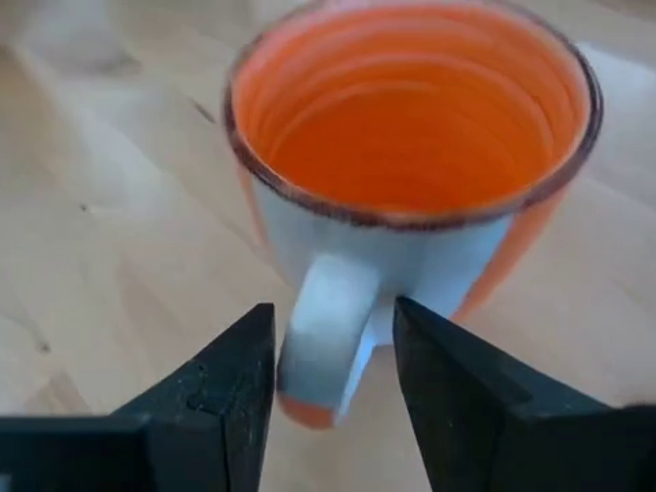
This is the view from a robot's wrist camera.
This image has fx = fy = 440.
**At what distance from the camera does point x=36, y=233 appear? Roughly is fine.**
9 in

**In this picture, how far from the camera is point x=41, y=23? Roughly is fine.**
13 in

**What's the camera depth reading for point x=591, y=160? Roughly is fine.**
9 in

**whether point x=301, y=428 is farther from the viewer than point x=450, y=280
Reply YES or NO.**
YES

**What's the depth to point x=343, y=388? Roughly is fine.**
4 in

**From point x=36, y=233, how far is point x=591, y=160? Roughly is fine.**
11 in

